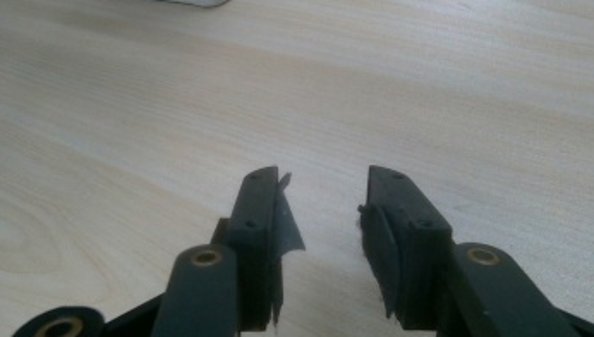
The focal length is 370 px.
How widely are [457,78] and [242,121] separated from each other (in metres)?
0.091

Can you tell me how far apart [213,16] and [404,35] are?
0.101 meters

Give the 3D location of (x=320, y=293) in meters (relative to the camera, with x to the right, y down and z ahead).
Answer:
(0.008, 0.043, 0.128)

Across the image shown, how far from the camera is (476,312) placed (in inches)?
2.23

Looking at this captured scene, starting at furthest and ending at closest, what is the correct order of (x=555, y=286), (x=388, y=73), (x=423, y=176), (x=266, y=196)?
(x=388, y=73) → (x=423, y=176) → (x=555, y=286) → (x=266, y=196)

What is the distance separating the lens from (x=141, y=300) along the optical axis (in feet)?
0.465

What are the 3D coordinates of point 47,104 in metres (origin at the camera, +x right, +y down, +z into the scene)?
(-0.138, -0.036, 0.202)

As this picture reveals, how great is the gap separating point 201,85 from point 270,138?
1.96 inches

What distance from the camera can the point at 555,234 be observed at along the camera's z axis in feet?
0.392

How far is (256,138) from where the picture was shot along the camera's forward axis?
16.1cm

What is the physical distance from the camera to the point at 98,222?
0.529 feet

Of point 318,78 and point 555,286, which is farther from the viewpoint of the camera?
point 318,78

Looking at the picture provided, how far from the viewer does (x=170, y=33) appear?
20.2 cm

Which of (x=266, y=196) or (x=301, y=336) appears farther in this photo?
(x=301, y=336)

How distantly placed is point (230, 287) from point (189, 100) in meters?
0.136

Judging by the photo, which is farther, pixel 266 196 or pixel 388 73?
pixel 388 73

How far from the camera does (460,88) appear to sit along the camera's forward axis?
14.9 cm

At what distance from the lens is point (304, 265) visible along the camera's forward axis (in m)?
0.134

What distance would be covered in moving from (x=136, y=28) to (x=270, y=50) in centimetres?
8.8

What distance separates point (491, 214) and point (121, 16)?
0.723 feet

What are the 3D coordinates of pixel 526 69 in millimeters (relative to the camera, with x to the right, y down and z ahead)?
(89, -38, 146)

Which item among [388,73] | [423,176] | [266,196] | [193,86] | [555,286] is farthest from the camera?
[193,86]

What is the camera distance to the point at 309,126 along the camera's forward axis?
0.157 meters
